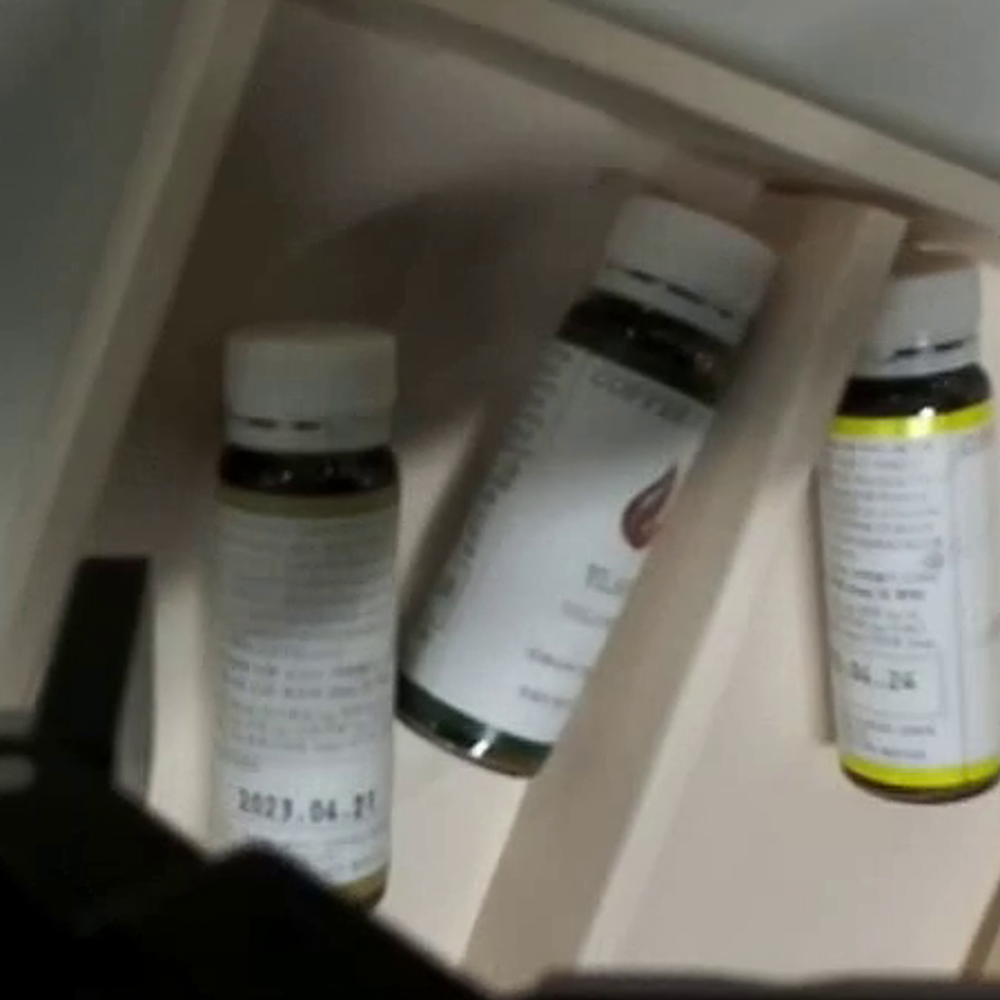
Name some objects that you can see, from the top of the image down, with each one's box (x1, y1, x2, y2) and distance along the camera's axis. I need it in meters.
small glass bottle: [396, 198, 775, 775]; 0.210 m
small glass bottle: [209, 325, 399, 906]; 0.206 m

